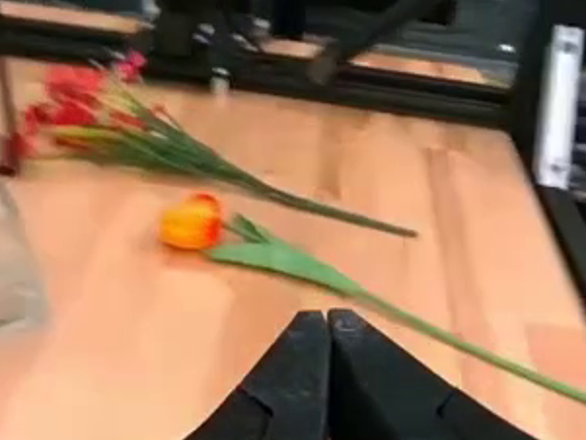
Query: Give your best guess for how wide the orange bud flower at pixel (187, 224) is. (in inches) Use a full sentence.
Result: Measured across, the orange bud flower at pixel (187, 224) comes to 1.7 in.
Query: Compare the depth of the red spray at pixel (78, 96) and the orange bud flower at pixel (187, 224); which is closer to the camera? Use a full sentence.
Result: Comparing how far the red spray at pixel (78, 96) and the orange bud flower at pixel (187, 224) are from the camera, the nearer is the orange bud flower.
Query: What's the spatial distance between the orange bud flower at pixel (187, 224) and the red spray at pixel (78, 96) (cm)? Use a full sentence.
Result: Measured in 3D, the distance from the orange bud flower at pixel (187, 224) to the red spray at pixel (78, 96) is 20.1 cm.
